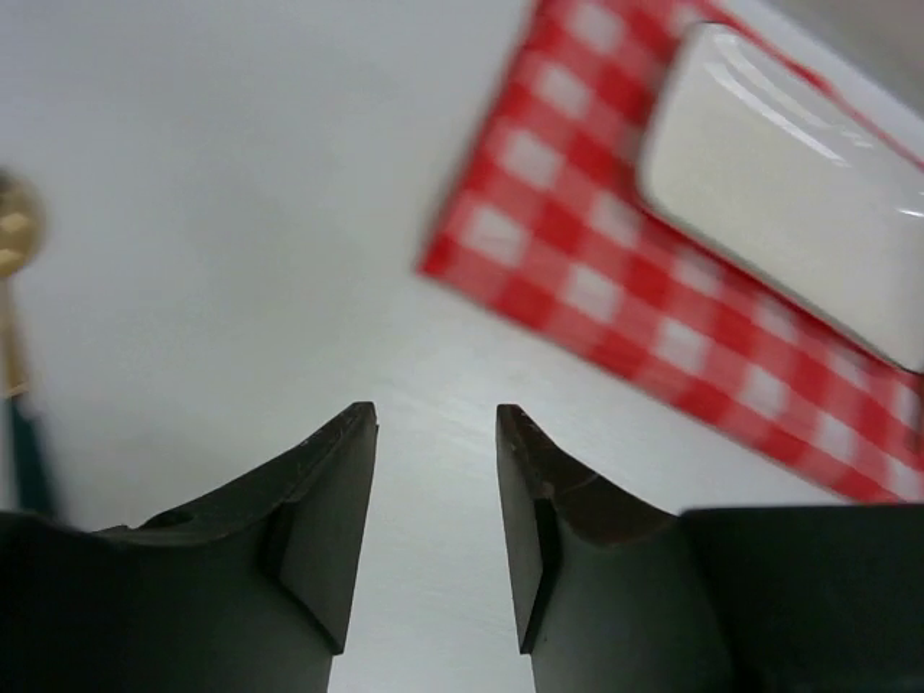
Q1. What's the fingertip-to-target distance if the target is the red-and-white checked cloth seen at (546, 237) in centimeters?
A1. 19.6

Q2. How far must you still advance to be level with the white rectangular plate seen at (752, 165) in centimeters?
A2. 26.9

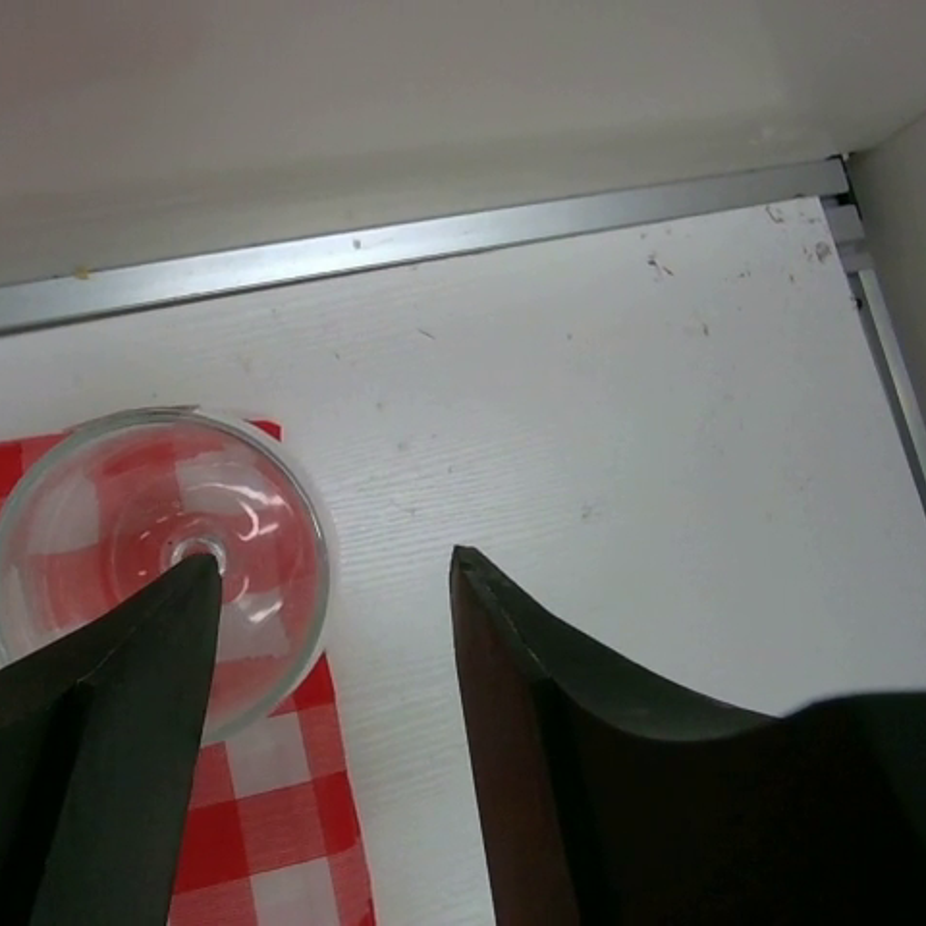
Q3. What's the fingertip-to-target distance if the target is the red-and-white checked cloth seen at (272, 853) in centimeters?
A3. 21.0

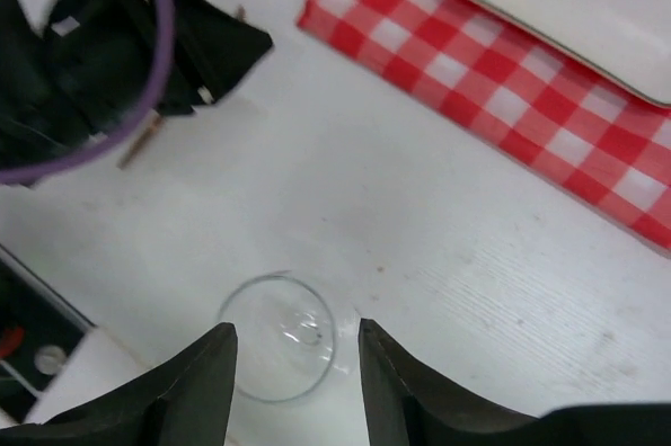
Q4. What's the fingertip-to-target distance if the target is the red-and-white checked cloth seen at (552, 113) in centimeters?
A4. 36.1

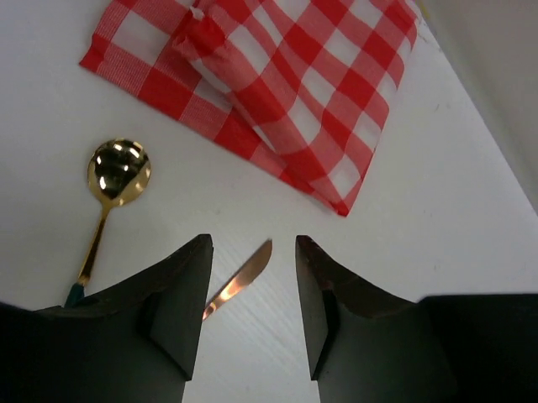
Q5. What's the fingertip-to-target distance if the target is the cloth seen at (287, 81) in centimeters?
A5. 14.8

